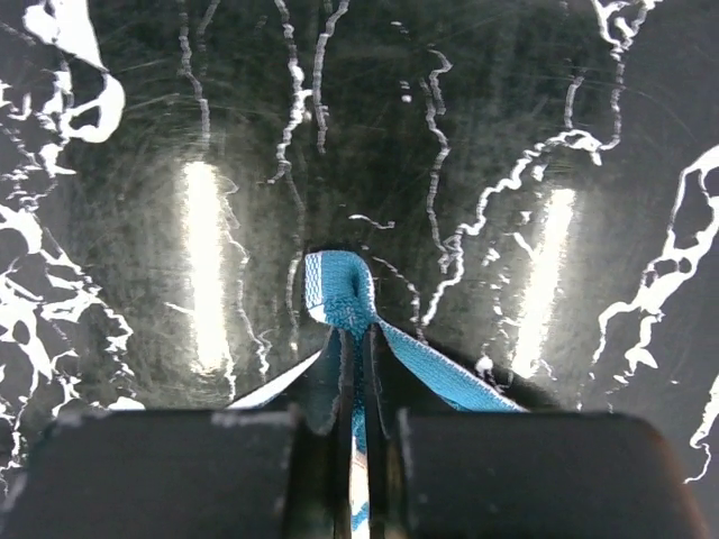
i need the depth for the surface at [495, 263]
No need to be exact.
It's roughly 14 centimeters from the lens.
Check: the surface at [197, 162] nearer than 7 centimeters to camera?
no
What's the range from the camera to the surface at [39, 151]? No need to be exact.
13 centimeters.
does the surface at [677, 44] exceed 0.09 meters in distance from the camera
yes
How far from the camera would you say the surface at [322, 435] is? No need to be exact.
About 4 centimeters from the camera.
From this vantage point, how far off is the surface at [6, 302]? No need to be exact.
15 centimeters, roughly.
